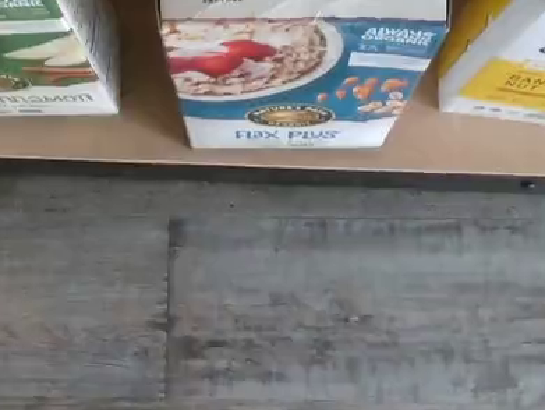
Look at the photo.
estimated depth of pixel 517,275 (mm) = 623
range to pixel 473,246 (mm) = 625
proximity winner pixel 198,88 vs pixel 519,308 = pixel 198,88
